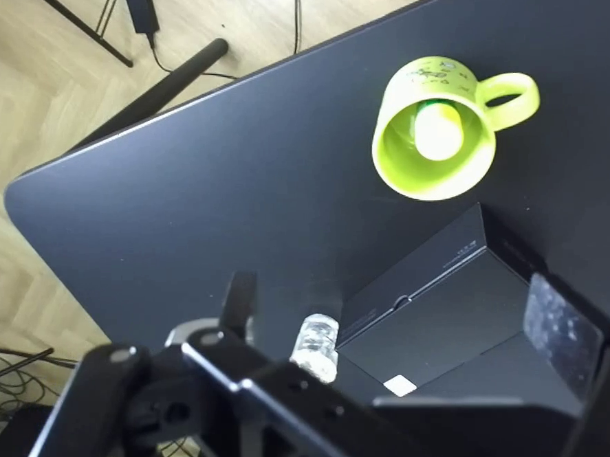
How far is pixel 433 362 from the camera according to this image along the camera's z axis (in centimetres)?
51.5

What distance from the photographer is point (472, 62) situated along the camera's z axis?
42.2 cm

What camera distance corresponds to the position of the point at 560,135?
441 mm

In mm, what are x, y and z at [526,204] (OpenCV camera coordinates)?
(211, -23, 484)

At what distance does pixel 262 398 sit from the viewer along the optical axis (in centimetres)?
8.8

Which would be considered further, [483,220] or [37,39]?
[37,39]

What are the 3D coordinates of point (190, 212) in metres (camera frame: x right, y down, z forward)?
(-0.129, -0.018, 0.568)

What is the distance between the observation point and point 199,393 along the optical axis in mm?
112

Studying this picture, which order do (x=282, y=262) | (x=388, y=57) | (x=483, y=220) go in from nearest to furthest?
(x=388, y=57)
(x=483, y=220)
(x=282, y=262)

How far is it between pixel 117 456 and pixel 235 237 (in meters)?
0.496

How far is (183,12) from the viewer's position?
1207 millimetres

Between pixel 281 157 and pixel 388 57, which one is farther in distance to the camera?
pixel 281 157

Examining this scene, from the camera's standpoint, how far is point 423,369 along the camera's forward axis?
20.66 inches

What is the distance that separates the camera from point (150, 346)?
2.339 ft

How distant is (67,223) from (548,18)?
0.552m

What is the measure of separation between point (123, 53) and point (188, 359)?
1357mm

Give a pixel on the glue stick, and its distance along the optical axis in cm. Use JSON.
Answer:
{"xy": [437, 131], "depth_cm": 33.7}

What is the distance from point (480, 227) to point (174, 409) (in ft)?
1.301

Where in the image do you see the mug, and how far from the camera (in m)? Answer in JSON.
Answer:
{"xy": [443, 76], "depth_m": 0.372}
